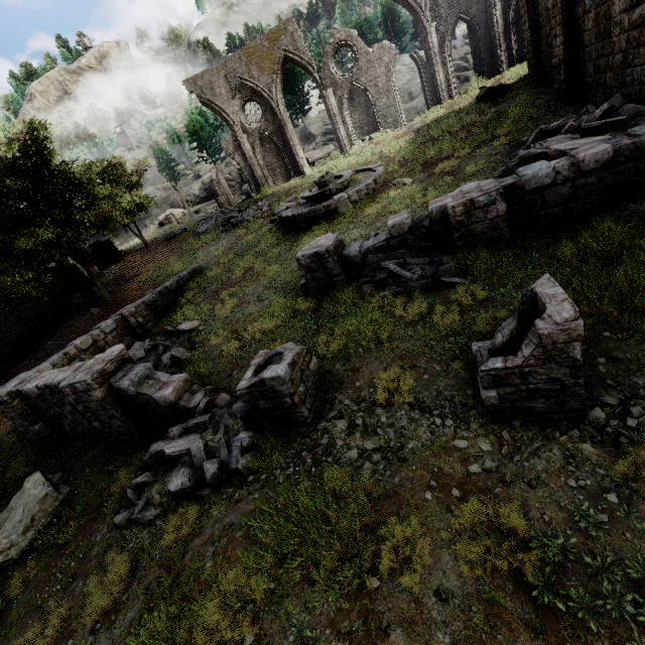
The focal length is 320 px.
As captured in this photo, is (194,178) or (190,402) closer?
(190,402)

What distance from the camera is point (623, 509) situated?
13.2 ft

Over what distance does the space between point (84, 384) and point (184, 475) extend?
13.0ft

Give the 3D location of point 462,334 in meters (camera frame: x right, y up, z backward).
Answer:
(3.04, -0.25, -7.03)

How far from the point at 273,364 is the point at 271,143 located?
26.5 m

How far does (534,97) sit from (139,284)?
2507cm

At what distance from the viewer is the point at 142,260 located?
2681 cm

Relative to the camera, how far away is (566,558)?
3934 mm

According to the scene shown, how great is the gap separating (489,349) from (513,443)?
1616mm

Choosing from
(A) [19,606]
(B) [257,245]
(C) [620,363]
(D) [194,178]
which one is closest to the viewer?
(C) [620,363]

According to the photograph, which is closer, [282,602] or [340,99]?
[282,602]

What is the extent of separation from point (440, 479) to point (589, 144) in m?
9.47

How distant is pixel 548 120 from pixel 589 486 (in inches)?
554

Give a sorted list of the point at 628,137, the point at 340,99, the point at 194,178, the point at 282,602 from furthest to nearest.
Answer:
1. the point at 194,178
2. the point at 340,99
3. the point at 628,137
4. the point at 282,602

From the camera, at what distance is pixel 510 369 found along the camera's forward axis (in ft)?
15.6

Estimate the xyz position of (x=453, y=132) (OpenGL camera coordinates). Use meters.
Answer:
(7.08, 10.31, -17.50)

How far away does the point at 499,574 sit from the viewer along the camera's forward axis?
13.0ft

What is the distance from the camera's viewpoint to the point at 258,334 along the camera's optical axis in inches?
409

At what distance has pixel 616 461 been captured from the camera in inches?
173

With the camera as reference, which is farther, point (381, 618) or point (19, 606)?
point (19, 606)

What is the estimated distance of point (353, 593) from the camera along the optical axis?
405 centimetres

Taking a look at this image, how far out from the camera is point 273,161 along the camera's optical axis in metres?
28.2

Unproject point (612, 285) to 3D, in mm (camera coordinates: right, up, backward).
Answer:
(5177, 657, -5762)
